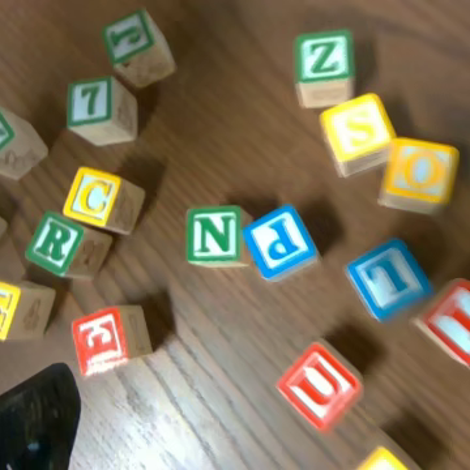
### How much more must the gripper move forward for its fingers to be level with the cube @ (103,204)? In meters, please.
0.152 m from the fingertips.

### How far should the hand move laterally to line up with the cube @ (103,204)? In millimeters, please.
It comes to 100 mm left.

